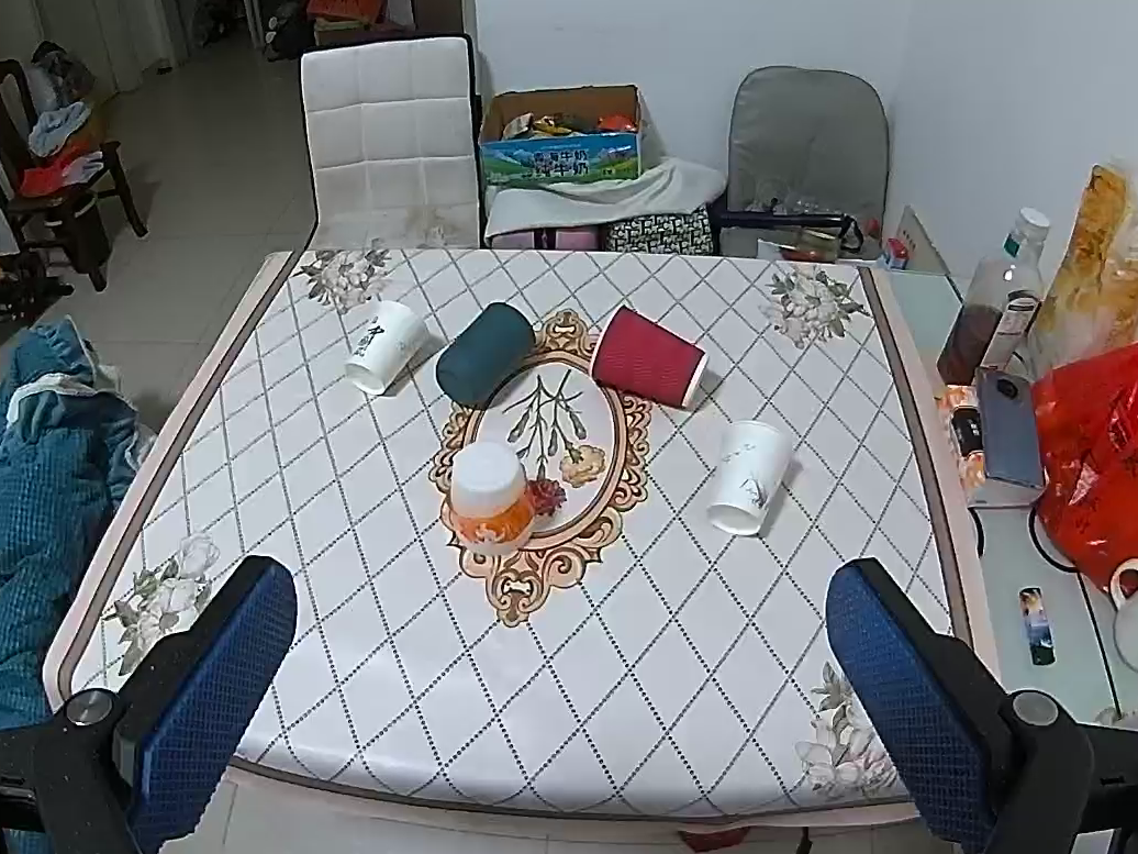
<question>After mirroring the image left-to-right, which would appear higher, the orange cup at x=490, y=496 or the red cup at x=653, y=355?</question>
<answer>the red cup</answer>
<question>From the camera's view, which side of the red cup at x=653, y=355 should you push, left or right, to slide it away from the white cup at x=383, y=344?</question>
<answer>left</answer>
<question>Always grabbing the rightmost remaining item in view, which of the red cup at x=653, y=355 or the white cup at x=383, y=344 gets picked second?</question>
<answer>the white cup</answer>
